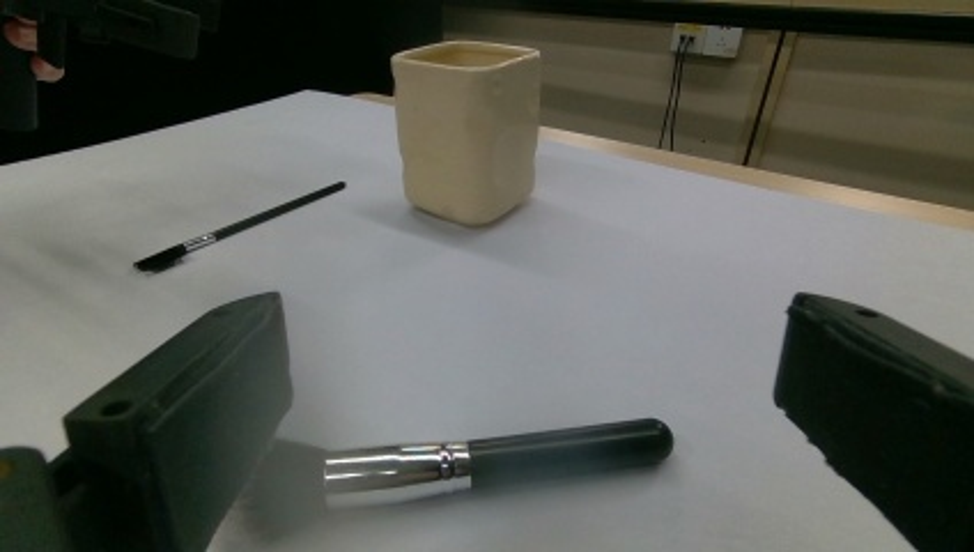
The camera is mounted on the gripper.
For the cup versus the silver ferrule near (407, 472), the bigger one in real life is the cup.
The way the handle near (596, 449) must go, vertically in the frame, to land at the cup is up.
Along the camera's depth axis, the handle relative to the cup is closer.
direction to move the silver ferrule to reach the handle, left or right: right
